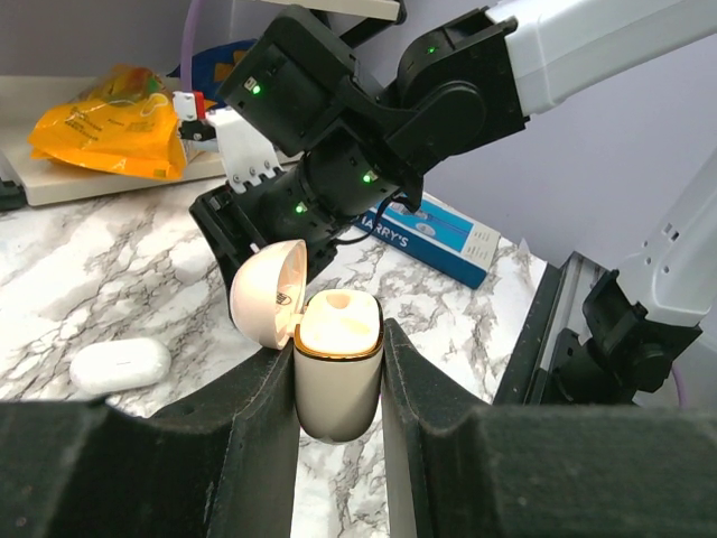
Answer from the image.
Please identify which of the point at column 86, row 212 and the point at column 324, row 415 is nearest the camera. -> The point at column 324, row 415.
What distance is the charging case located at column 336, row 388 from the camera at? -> 10.2 centimetres.
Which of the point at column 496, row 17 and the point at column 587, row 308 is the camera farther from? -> The point at column 587, row 308.
